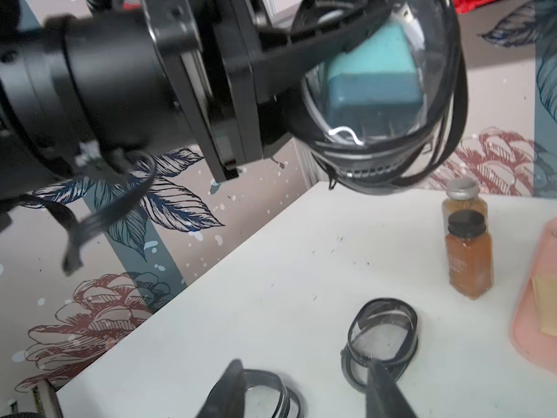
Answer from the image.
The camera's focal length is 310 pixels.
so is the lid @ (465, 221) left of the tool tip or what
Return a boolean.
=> False
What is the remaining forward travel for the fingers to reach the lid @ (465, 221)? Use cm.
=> 28.0 centimetres
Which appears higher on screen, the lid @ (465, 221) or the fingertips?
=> The lid @ (465, 221)
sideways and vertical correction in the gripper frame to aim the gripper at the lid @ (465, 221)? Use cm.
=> Right 20.3 centimetres and down 11.3 centimetres
